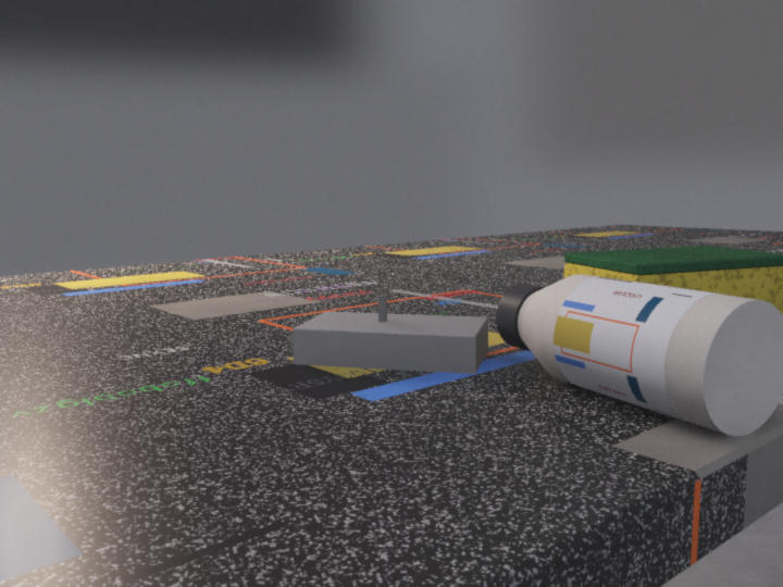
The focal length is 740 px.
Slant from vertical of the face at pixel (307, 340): 0 degrees
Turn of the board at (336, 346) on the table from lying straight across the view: 14 degrees
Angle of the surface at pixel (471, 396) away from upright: 90 degrees
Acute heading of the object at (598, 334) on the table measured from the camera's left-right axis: 60 degrees
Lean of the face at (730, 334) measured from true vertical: 0 degrees
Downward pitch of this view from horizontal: 9 degrees
